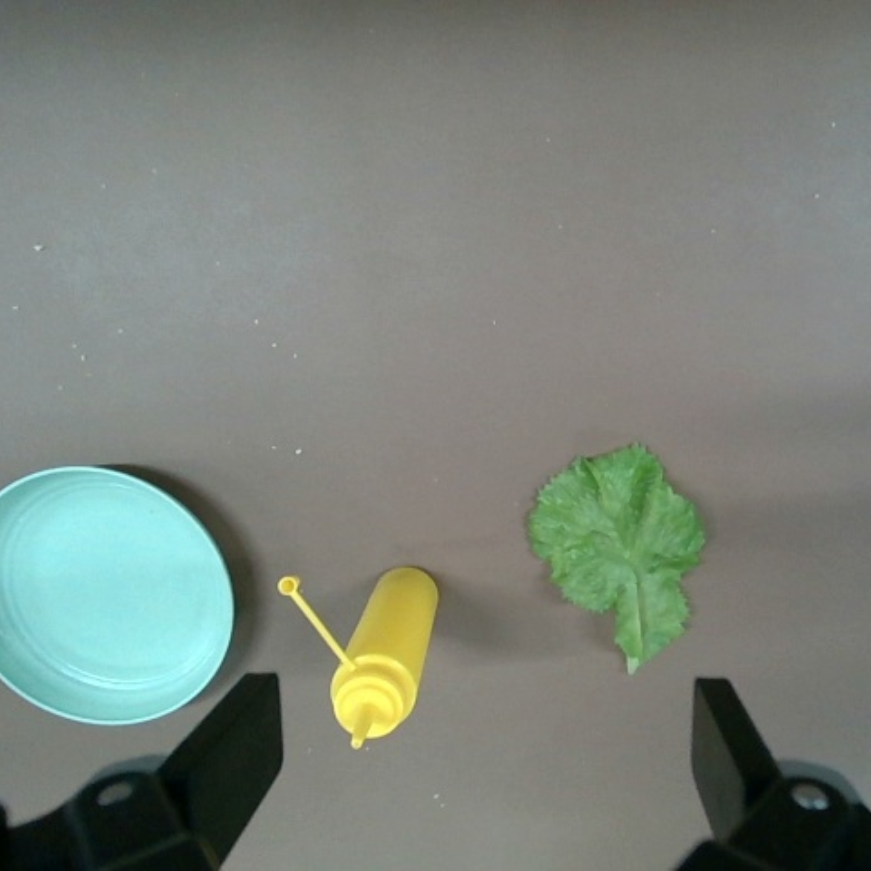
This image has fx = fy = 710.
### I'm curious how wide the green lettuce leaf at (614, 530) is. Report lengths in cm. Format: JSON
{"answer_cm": 14.3}

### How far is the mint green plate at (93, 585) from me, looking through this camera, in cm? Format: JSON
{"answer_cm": 52.2}

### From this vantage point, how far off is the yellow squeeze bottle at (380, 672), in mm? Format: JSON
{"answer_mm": 382}

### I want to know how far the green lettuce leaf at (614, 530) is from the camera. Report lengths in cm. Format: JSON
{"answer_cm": 50.3}

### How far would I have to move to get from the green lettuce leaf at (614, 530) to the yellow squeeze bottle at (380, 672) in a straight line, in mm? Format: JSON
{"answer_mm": 195}

